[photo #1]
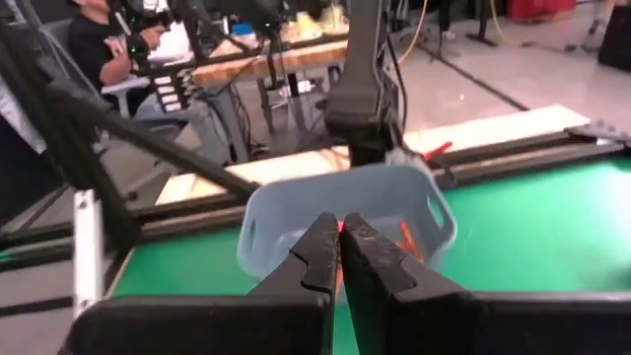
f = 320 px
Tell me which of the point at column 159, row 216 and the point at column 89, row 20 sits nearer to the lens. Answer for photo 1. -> point at column 159, row 216
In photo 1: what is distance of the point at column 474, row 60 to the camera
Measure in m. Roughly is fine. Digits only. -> 3.3
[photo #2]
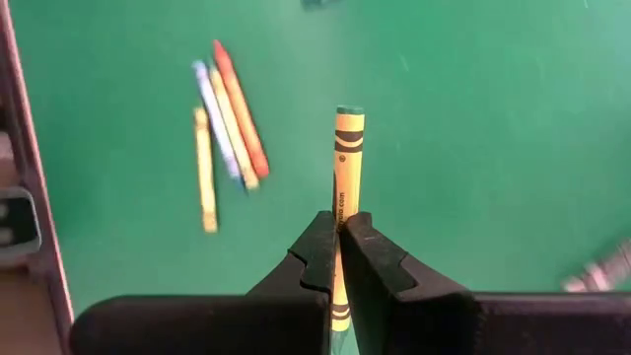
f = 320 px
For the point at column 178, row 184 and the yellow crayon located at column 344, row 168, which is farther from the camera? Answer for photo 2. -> point at column 178, row 184
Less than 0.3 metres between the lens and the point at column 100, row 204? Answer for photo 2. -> yes
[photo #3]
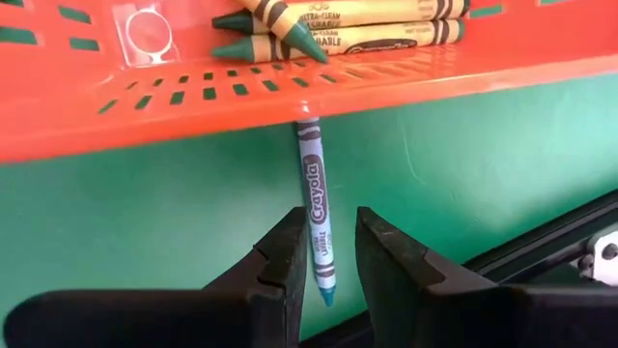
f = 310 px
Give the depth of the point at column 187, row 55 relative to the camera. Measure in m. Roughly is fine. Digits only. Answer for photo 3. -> 0.1
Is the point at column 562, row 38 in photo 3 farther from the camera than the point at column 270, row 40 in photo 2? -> no
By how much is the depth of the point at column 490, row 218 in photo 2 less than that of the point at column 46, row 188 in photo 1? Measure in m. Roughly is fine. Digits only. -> 2.3
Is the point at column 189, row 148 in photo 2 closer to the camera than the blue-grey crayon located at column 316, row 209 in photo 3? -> no
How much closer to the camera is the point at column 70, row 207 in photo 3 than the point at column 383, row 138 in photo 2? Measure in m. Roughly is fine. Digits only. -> 0.1
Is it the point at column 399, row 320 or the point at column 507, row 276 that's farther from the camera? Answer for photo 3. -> point at column 507, row 276
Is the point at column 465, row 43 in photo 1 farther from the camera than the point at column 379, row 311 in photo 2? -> yes
